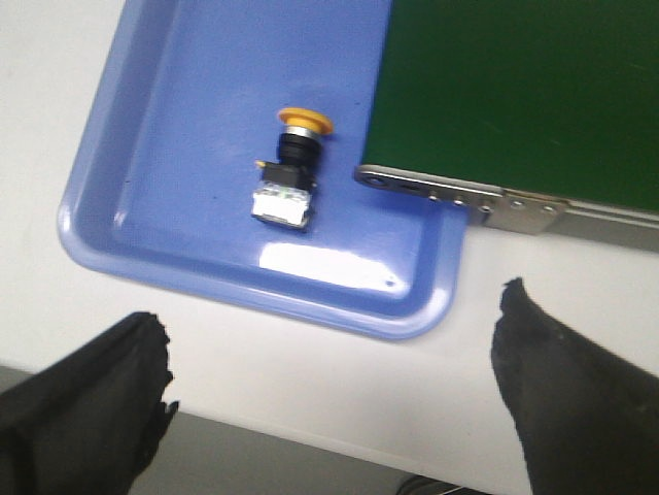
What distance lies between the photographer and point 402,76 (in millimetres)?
293

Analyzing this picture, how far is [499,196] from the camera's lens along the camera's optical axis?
0.269 m

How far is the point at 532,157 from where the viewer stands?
0.885ft

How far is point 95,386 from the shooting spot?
8.1cm

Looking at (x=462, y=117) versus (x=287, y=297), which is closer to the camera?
(x=462, y=117)

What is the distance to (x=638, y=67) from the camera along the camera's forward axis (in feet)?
0.899

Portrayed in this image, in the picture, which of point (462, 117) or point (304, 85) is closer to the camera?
point (462, 117)

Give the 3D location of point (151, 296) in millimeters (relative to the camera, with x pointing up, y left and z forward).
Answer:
(-49, 123, 348)

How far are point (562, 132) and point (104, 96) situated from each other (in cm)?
30.0

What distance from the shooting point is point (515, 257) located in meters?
0.326

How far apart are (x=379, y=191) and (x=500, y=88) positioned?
102 millimetres

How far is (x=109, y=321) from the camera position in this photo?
348 mm

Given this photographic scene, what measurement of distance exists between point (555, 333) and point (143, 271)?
28.9 cm

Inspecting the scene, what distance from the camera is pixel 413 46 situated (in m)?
0.296

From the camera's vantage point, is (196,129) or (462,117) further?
(196,129)

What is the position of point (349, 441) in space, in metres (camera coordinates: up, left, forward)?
(-0.132, -0.012, 0.310)

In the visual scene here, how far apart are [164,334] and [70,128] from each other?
33.8 centimetres
